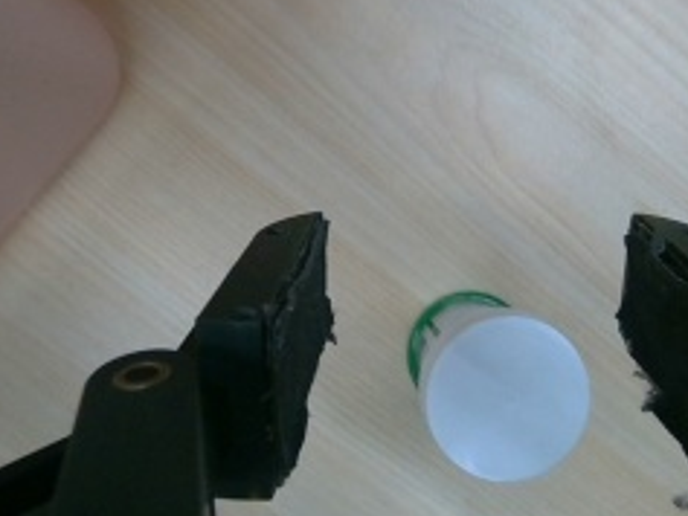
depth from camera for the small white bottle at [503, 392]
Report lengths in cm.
approximately 14.8 centimetres
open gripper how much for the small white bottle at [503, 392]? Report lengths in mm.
approximately 38 millimetres
